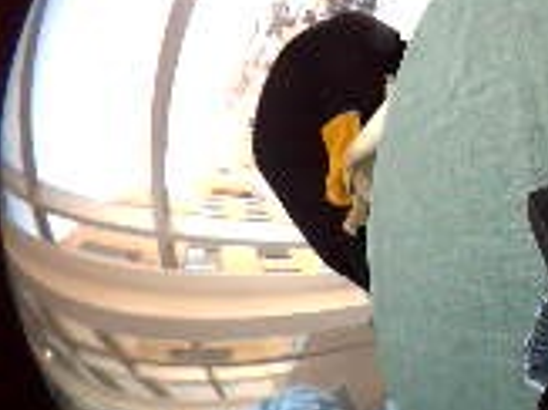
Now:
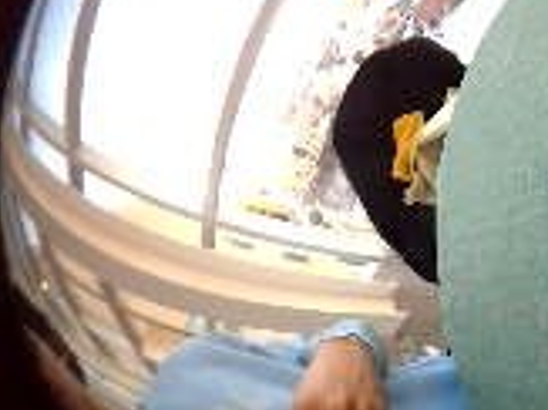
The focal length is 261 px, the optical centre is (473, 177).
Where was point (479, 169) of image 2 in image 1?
[412, 262]
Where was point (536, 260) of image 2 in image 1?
out of view
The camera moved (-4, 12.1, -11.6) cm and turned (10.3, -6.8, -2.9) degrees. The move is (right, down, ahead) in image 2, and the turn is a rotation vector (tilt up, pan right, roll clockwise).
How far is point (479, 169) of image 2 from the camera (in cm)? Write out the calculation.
Match in image 1: (412, 262)
Lens distortion: small
Without the rotation = (412, 262) rotated by (-10.3, 6.8, 2.9) degrees = (435, 312)
Shift in y = 312 − 169 = 143 px
Pixels from centre = 312 − 177 = 135 px
Depth = (focal length × move down − pixels from centre × move ahead) / shift = (261 × 12.1 − 135 × (-11.6)) / 143 = (3158.1 − (-1566)) / 143 = 4724.1 / 143 = 33.0 cm
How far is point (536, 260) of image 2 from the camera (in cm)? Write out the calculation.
Match in image 1: out of view, so can't triangulate
Estimated depth ≈ 23.1 cm
